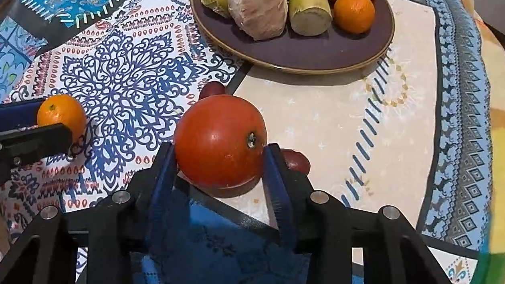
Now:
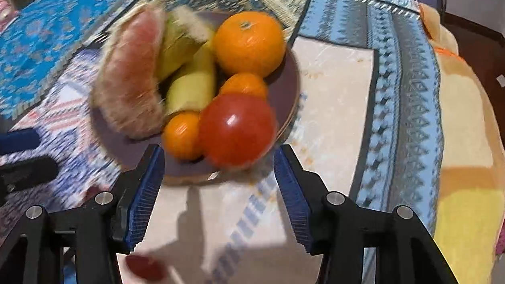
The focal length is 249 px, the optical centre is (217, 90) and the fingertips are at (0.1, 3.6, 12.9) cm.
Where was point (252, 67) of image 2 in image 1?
out of view
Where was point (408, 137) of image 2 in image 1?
[466, 75]
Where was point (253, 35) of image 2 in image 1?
out of view
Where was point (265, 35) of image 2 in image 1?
out of view
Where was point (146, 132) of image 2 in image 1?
[266, 33]
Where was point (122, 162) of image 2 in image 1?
[246, 58]
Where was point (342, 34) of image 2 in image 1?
out of view
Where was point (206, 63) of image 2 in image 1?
out of view
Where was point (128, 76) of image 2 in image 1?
out of view
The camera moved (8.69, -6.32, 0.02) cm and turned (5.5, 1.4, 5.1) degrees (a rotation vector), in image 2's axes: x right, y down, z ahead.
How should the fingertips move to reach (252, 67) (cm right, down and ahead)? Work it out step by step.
Same point in image 1: out of view, so can't triangulate
Depth by eye ~ 19.5 cm
Right of the camera = (x - centre x) * depth / focal length = (252 - 217) * 19.5 / 249 = 2.7 cm
Down from the camera = (y - centre y) * depth / focal length = (67 - 90) * 19.5 / 249 = -1.8 cm
Offset = (right, down, depth) - fingertips = (2.7, -1.8, 19.5) - (0.1, 3.6, 12.9) = (2.6, -5.4, 6.6) cm
Between the fingers? no
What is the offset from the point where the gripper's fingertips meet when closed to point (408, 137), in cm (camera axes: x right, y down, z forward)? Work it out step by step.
Same point in image 1: (466, 75)
Lens distortion: too large to triangulate
Depth by eye ~ 16.4 cm
Right of the camera ~ 16.4 cm
Down from the camera ~ 4.0 cm
Offset = (right, down, depth) - fingertips = (16.4, 4.0, 16.4) - (0.1, 3.6, 12.9) = (16.3, 0.4, 3.5) cm
Between the fingers? no
